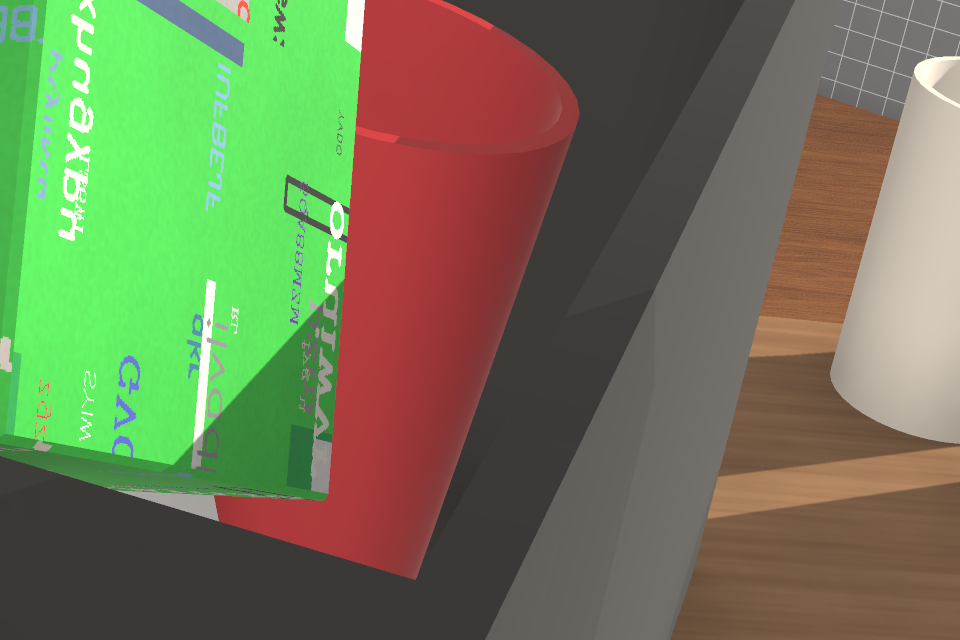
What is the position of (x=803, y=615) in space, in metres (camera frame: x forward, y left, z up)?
(0.574, -0.090, -0.082)

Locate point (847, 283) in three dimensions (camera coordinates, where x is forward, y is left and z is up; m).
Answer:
(2.500, -0.445, 0.044)

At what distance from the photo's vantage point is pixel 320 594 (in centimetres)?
15.7

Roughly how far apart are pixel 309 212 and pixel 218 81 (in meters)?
0.027

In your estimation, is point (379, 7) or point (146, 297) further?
point (379, 7)

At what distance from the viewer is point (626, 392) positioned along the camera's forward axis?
0.217 m

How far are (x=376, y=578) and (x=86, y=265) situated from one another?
0.045 metres

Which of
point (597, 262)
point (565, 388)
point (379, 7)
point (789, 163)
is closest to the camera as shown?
point (565, 388)

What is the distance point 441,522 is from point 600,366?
0.384 meters

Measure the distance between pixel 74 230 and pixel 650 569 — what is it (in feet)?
0.637

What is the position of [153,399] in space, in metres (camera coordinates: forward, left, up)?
(0.198, 0.031, -0.008)

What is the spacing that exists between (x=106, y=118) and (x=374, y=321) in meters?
0.130

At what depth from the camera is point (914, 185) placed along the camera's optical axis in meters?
0.658

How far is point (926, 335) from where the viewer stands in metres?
0.668

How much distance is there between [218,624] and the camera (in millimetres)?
159

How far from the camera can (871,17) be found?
119.79 inches

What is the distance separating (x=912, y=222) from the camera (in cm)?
66.1

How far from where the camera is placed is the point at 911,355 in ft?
2.206

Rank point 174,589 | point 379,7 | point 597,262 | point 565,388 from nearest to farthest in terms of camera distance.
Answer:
point 174,589, point 565,388, point 597,262, point 379,7

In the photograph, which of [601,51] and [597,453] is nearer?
[597,453]

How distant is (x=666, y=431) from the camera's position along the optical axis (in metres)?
0.299

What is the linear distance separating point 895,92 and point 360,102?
9.124 feet

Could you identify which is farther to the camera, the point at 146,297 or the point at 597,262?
the point at 597,262
